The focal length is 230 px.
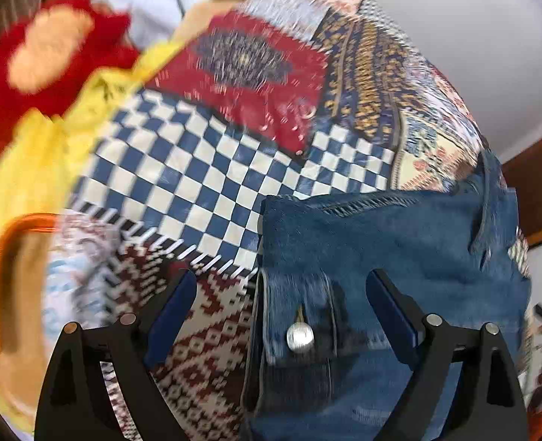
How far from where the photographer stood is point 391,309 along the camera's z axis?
8.1cm

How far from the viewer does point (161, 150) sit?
137mm

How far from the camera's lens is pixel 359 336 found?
128mm

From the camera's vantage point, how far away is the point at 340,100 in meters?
0.21

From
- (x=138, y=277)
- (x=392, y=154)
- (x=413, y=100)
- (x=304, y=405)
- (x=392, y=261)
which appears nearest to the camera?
(x=304, y=405)

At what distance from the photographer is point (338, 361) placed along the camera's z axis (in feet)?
0.40

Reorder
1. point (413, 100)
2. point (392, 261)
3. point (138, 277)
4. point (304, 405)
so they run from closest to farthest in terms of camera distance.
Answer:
point (304, 405) → point (138, 277) → point (392, 261) → point (413, 100)

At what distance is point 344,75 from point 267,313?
27.3 cm

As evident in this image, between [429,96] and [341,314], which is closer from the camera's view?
[341,314]

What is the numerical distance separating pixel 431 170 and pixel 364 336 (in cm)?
18.9

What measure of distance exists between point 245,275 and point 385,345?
116 mm

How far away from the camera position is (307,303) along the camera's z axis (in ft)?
0.46

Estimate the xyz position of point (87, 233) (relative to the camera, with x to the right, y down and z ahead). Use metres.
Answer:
(-0.106, 0.009, 0.101)

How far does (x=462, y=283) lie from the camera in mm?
167

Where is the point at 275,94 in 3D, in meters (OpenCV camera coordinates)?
(0.004, -0.117, 0.192)

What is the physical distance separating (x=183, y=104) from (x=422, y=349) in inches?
7.87

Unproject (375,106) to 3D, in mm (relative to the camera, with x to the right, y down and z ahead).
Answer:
(115, -125, 212)

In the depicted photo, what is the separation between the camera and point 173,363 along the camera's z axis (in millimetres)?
129

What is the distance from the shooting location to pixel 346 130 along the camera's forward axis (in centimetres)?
20.2

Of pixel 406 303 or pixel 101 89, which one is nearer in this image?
pixel 406 303

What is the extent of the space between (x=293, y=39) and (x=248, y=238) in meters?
0.28

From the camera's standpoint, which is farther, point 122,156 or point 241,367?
point 241,367

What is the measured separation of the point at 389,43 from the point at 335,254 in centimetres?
43.5
